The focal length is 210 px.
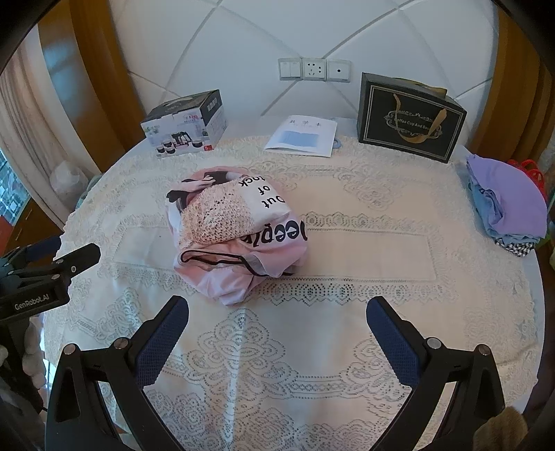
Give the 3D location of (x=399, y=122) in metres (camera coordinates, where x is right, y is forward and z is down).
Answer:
(0.308, 0.415, -0.275)

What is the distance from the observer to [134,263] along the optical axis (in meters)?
0.356

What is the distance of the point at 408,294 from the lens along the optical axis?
27.7cm

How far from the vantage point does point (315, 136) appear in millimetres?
512

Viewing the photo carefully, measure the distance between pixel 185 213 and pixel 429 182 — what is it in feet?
1.737

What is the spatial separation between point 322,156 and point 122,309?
539mm

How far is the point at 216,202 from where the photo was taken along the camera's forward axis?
303 millimetres

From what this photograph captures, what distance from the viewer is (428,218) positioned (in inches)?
13.89

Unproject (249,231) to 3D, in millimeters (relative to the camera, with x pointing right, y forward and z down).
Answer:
(-36, 297, -3)

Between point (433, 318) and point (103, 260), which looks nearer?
point (433, 318)

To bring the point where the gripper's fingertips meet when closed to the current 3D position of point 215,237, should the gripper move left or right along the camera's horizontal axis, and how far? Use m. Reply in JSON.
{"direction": "left", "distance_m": 0.087}

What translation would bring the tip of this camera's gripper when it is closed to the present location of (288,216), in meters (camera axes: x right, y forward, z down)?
(0.016, 0.167, -0.060)

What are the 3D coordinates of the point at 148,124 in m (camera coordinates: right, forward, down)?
(-0.354, 0.462, -0.303)

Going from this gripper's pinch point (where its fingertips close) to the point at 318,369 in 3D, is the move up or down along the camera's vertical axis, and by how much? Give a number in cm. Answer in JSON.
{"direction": "down", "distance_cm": 14.0}

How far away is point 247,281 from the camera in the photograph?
0.886 feet

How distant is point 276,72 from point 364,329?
774 millimetres

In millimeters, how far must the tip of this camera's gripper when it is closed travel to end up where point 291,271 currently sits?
190

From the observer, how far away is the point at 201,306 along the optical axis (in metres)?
0.299

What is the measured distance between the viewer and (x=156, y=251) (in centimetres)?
36.9

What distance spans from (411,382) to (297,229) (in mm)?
238

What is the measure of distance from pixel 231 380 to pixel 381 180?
0.467 m

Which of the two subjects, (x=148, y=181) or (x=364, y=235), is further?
(x=148, y=181)

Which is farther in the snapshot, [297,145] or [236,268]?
[297,145]

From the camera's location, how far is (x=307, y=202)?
402mm

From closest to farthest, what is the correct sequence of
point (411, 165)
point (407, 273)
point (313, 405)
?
point (313, 405) < point (407, 273) < point (411, 165)

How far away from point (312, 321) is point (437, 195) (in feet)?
1.317

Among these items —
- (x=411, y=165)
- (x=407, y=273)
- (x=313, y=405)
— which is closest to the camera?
(x=313, y=405)
